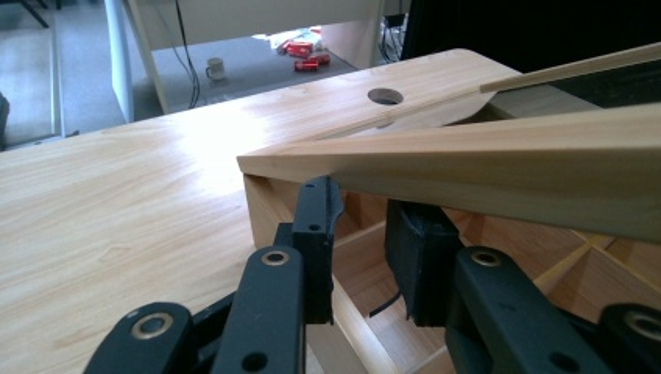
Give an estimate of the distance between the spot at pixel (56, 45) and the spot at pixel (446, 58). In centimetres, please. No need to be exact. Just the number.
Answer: 265
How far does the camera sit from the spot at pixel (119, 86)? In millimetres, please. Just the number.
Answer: 1563
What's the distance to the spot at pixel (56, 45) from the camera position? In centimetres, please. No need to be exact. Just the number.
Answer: 219
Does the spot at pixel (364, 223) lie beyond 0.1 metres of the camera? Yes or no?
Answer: yes
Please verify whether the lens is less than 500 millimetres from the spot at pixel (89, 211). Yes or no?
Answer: yes
